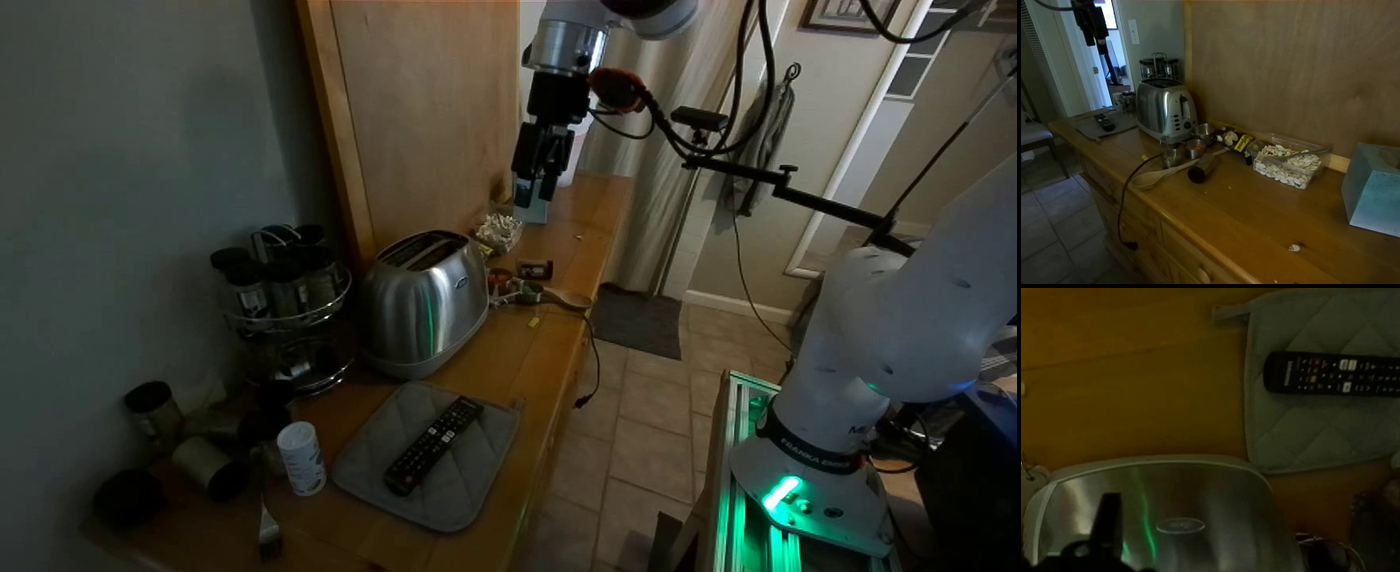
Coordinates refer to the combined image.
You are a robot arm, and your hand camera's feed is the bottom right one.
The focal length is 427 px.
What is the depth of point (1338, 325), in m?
0.456
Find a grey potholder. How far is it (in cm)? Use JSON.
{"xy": [1307, 441], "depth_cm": 50.6}
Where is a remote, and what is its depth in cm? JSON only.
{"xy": [1341, 375], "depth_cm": 45.5}
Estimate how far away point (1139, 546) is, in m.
0.344
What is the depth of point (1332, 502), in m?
0.554
